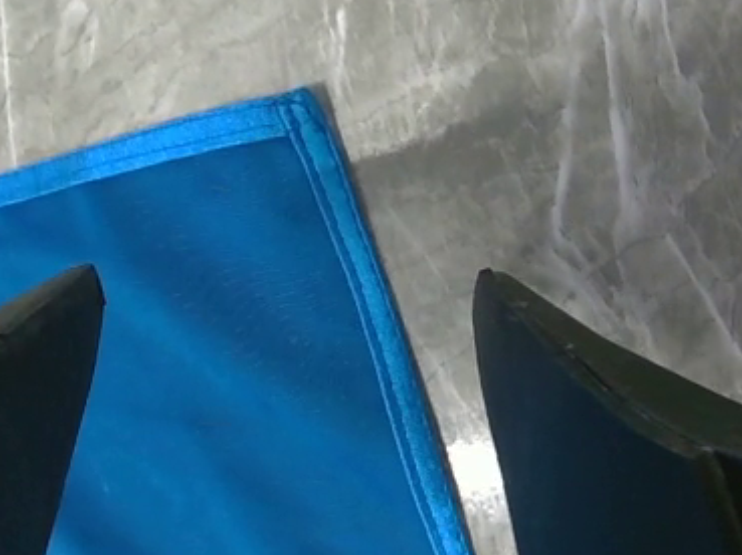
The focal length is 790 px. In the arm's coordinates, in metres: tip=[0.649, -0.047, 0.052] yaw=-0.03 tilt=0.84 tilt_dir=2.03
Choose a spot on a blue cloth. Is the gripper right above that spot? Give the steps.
Blue cloth: at (262, 517)
Going straight down, the gripper lands at: (346, 260)
Error right in the picture ~ -0.023 m
Error up in the picture ~ -0.068 m
Picture right, in the arm's axes = (cos(yaw), sin(yaw)) = (cos(-0.03), sin(-0.03)) = (1.000, -0.030)
Picture up, in the arm's axes = (-sin(yaw), cos(yaw)) = (0.030, 1.000)
Move = error right * picture right + error up * picture up = -0.023 * (1.000, -0.030) + (-0.068) * (0.030, 1.000) = (-0.025, -0.067) m
Target = tip + move = (0.649, -0.047) + (-0.025, -0.067) = (0.624, -0.114) m
Length of the move = sqrt((-0.025)**2 + (-0.067)**2) = 0.072 m
Lined up (within 0.02 m)? 0.072 >= 0.02, so no
